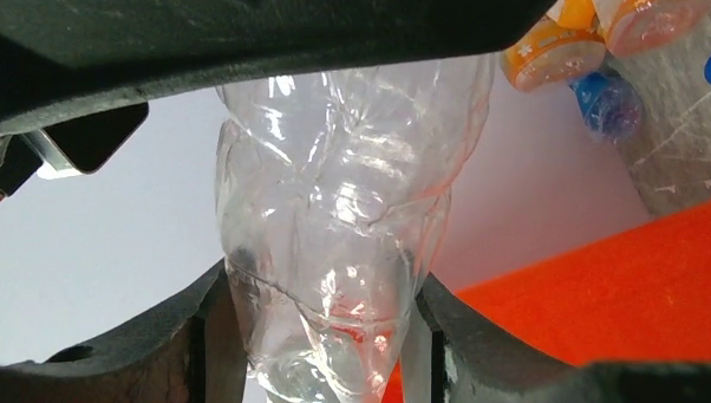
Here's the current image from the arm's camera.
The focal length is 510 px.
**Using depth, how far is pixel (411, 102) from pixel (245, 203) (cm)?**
3.8 centimeters.

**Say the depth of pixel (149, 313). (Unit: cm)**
9.4 centimeters.

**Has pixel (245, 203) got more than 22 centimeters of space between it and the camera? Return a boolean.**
False

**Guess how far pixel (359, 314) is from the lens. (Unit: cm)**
10.2 centimeters.

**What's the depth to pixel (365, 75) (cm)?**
8.9 centimeters.

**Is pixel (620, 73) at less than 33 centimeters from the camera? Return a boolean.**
False

